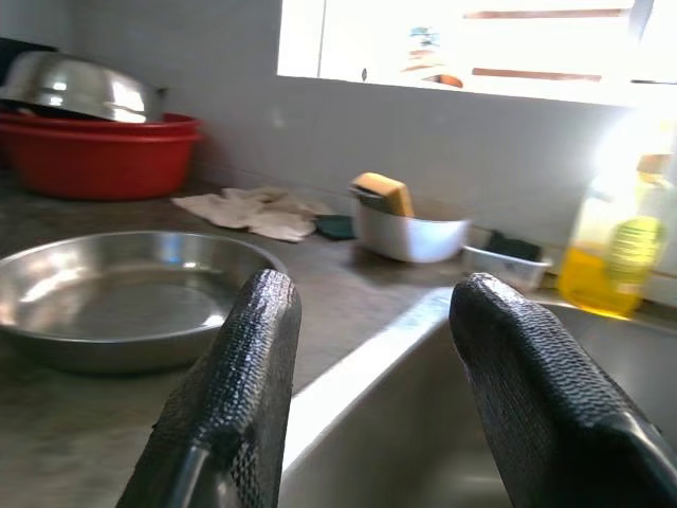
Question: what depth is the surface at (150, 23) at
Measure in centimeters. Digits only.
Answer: 78.7

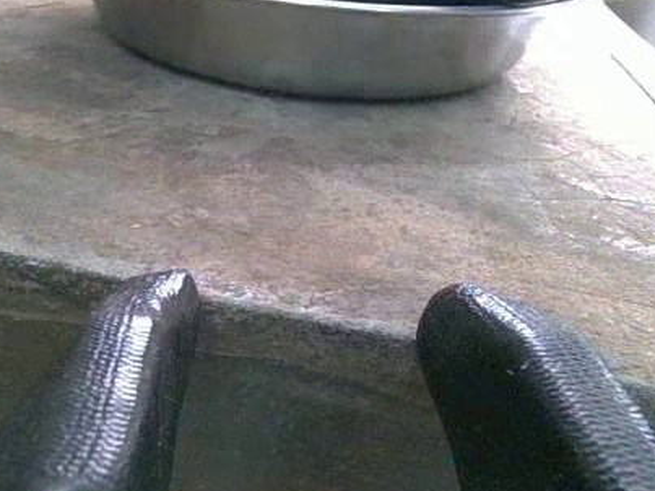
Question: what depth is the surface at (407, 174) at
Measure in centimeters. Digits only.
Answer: 16.1

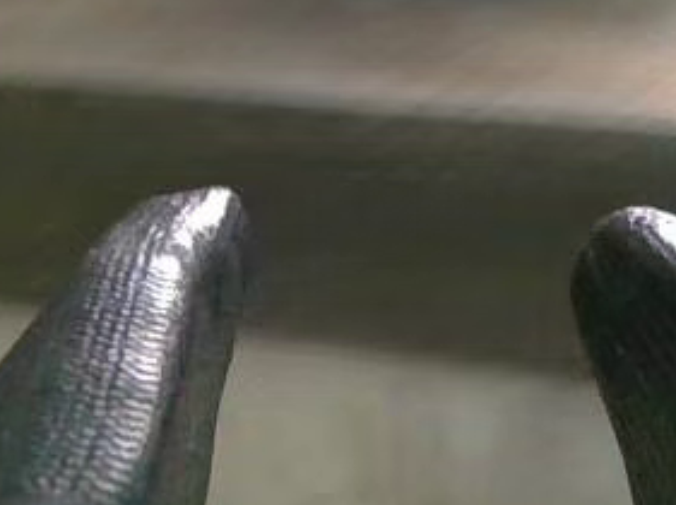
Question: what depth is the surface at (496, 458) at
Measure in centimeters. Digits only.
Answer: 30.1

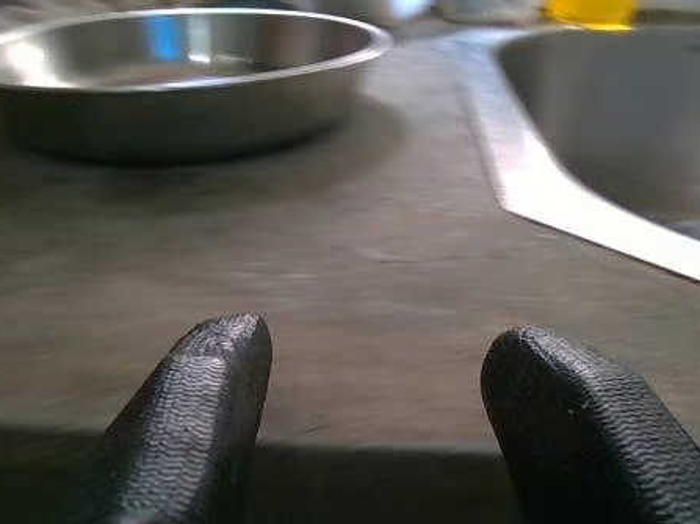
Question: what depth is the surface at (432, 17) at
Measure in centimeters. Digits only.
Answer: 54.4

